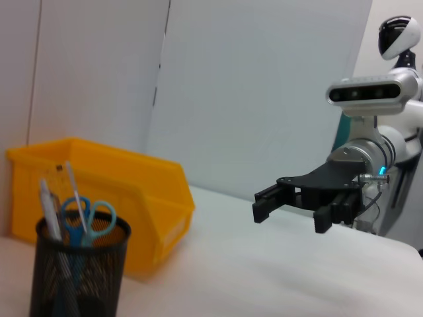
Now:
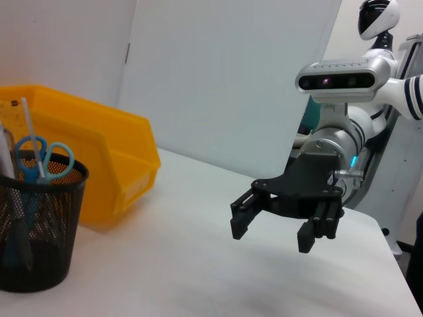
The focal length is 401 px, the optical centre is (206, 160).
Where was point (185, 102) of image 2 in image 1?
[213, 140]
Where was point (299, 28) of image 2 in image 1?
[322, 61]
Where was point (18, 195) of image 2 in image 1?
[66, 258]
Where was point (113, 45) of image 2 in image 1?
[141, 91]
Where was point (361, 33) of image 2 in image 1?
[382, 53]
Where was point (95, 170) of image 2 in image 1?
[135, 222]
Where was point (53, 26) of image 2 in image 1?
[86, 82]
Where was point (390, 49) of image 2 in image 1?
[413, 67]
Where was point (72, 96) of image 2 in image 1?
[107, 147]
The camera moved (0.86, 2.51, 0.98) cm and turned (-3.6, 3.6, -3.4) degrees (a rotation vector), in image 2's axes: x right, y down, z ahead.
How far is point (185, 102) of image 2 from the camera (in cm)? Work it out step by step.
Match in image 1: (213, 140)
Lens distortion: small
Corrected for the turn = (213, 140) rotated by (3.6, -3.6, 3.4) degrees = (190, 114)
Parallax in y = 114 - 102 = 12 px
Pixels from centre = 114 - 160 = -46 px
Depth = (focal length * move down - pixels from centre * move ahead) / parallax = (401 * 2.51 - (-46) * 0.98) / 12 = (1006.51 - (-45.08)) / 12 = 1051.59 / 12 = 87.6 cm
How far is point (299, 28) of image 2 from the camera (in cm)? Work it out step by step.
Match in image 1: (322, 61)
Lens distortion: small
Corrected for the turn = (322, 61) rotated by (3.6, -3.6, 3.4) degrees = (303, 42)
Parallax in y = 42 - 28 = 14 px
Pixels from centre = 42 - 160 = -118 px
Depth = (focal length * move down - pixels from centre * move ahead) / parallax = (401 * 2.51 - (-118) * 0.98) / 14 = (1006.51 - (-115.64)) / 14 = 1122.15 / 14 = 80.2 cm
